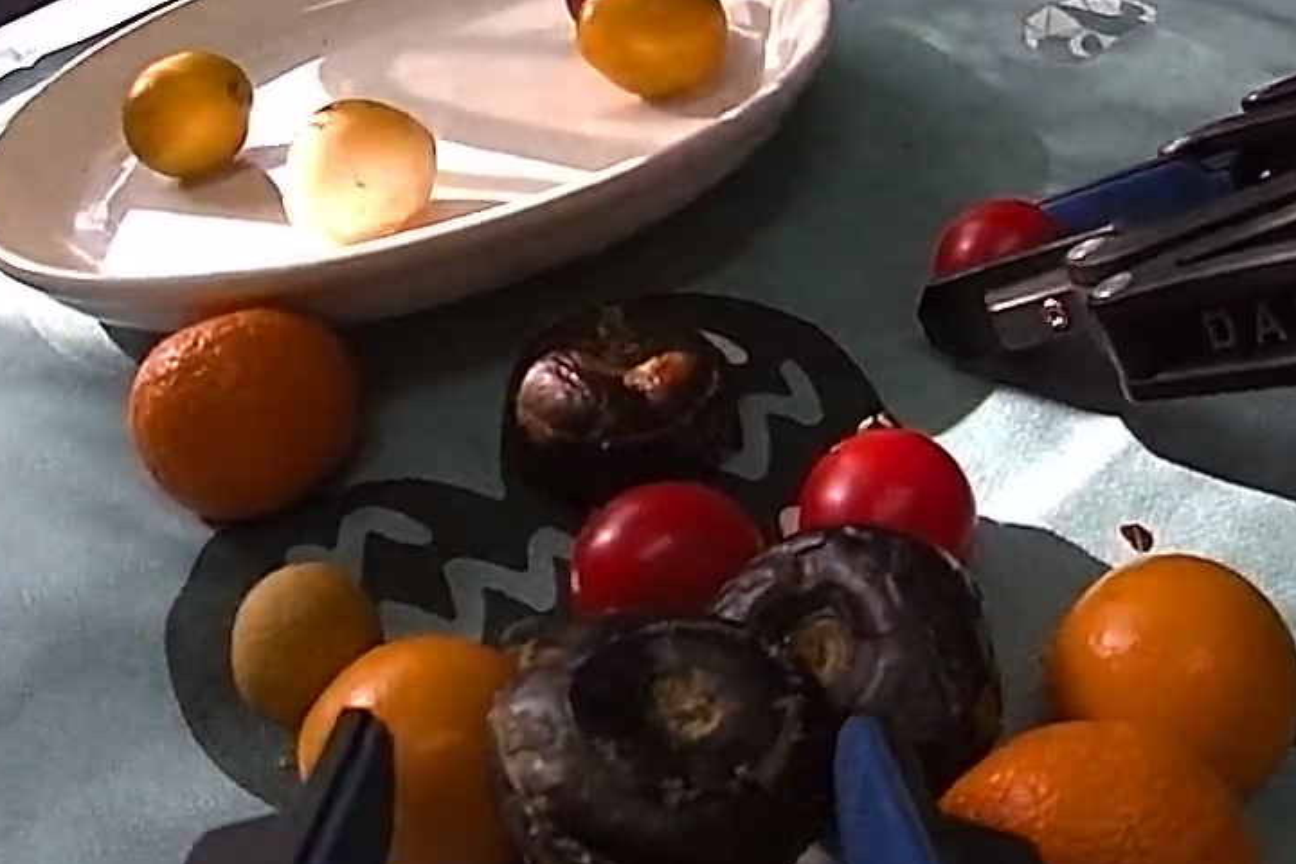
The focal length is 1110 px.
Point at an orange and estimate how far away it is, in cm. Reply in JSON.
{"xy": [1134, 828], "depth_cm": 10.9}
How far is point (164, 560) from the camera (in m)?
0.21
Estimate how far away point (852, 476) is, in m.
0.17
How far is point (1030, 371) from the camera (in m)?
0.22
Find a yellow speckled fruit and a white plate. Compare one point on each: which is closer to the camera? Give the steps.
Yellow speckled fruit: pixel (656, 31), depth: about 28.8 cm
White plate: pixel (445, 24), depth: about 38.2 cm
Compare the depths: 28.8 < 38.2
Closer to the camera: yellow speckled fruit
